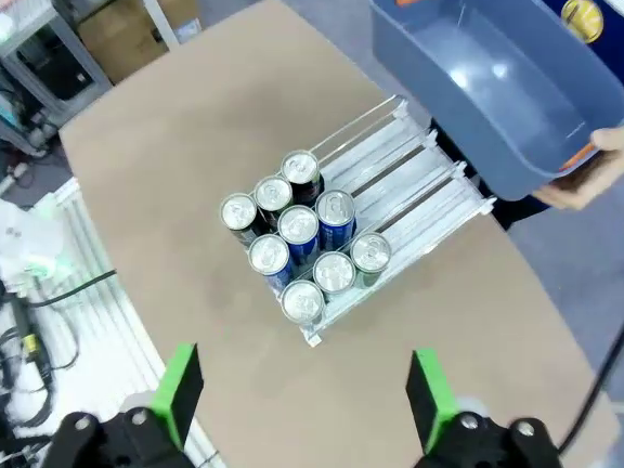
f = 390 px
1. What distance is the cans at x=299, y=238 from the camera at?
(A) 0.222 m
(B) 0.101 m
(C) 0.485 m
(C)
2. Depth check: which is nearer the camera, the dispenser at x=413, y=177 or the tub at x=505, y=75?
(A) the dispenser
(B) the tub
(B)
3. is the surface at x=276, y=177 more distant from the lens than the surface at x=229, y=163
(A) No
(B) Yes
(A)
